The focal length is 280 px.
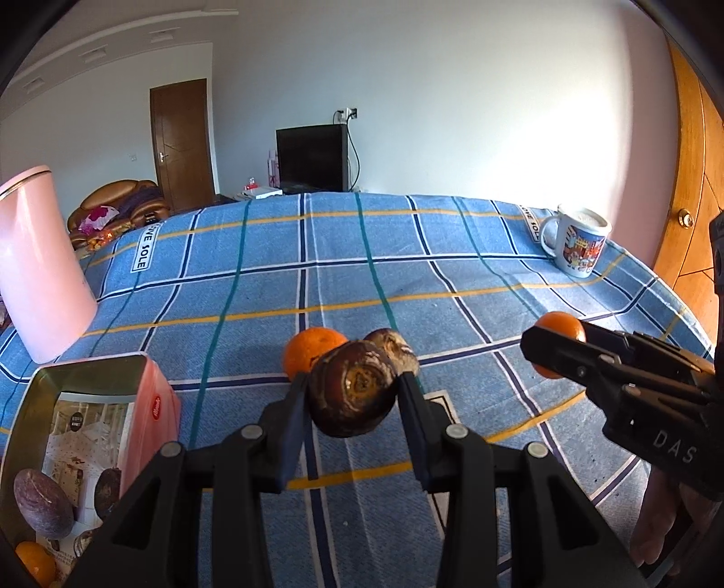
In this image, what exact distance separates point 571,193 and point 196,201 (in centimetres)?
450.4

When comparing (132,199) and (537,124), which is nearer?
(537,124)

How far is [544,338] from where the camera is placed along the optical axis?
0.11m

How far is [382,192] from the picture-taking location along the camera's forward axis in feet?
4.94

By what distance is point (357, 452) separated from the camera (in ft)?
0.48

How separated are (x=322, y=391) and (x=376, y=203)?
326mm

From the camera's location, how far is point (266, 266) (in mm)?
309

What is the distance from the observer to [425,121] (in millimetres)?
1106

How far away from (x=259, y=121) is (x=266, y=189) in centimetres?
92.7

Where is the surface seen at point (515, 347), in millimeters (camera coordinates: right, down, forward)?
(143, 33, 214)

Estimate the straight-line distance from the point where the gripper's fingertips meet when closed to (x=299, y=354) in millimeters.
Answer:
51

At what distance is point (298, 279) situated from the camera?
0.30 meters

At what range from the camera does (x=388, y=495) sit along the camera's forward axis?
12.4cm

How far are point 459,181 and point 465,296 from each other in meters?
1.11

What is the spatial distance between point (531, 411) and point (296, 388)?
0.546 feet

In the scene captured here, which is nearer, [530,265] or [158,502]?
[158,502]

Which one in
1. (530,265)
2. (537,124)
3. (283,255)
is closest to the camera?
(283,255)

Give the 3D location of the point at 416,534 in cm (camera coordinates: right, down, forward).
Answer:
(3.2, 11.5, 10.4)

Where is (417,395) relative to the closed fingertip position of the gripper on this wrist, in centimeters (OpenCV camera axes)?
(2.4, -0.2, -3.1)

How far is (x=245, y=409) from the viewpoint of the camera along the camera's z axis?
16.6cm

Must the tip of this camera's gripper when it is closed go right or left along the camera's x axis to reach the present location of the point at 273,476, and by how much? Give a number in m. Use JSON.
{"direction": "left", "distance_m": 0.022}

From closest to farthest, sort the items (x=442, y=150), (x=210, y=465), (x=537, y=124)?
(x=210, y=465), (x=537, y=124), (x=442, y=150)

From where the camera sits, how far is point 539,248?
0.38 metres

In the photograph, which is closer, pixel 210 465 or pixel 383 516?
pixel 210 465

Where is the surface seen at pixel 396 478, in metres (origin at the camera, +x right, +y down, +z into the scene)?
(0.023, 0.093, 0.131)

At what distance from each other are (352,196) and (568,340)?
0.34 m

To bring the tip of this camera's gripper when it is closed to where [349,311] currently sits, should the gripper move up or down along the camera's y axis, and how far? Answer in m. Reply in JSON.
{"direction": "up", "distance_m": 0.033}
